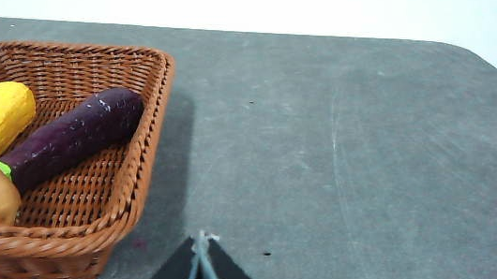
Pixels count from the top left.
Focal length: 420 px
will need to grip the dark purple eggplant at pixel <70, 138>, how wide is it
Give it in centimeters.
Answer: 4.0 centimeters
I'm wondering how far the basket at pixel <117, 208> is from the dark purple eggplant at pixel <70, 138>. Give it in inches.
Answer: 4.9 inches
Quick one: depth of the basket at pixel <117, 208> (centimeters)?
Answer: 22.6 centimeters
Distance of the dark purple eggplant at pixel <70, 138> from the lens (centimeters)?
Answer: 32.8 centimeters
